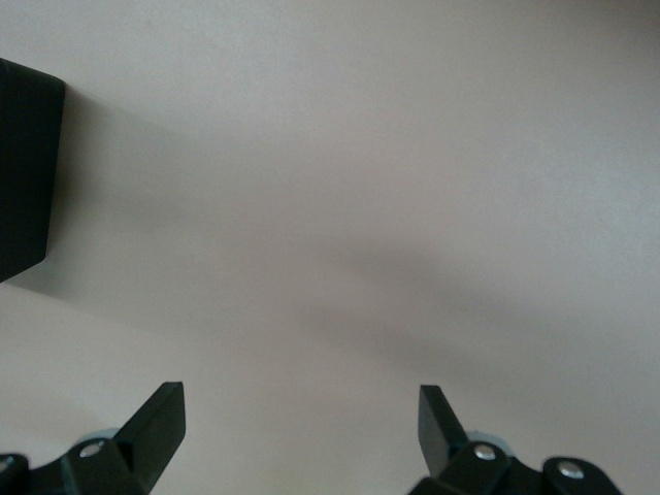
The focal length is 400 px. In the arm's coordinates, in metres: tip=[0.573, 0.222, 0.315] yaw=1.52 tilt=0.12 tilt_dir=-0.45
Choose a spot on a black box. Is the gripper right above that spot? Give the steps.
Black box: pixel (31, 93)
Where the gripper would land: (332, 239)
Gap right in the picture ≈ -0.295 m
Gap up in the picture ≈ 0.162 m
Picture right, in the arm's axes = (cos(yaw), sin(yaw)) = (cos(1.52), sin(1.52)) = (0.051, 0.999)
Picture up, in the arm's axes = (-sin(yaw), cos(yaw)) = (-0.999, 0.051)
Move = gap right × picture right + gap up × picture up = -0.295 × (0.051, 0.999) + 0.162 × (-0.999, 0.051) = (-0.177, -0.286) m
New position = tip + move = (0.573, 0.222) + (-0.177, -0.286) = (0.396, -0.064) m
Distance to move = √((-0.177)² + (-0.286)²) = 0.336 m
Lined up (within 0.02 m)? 0.336 ≥ 0.02, so no
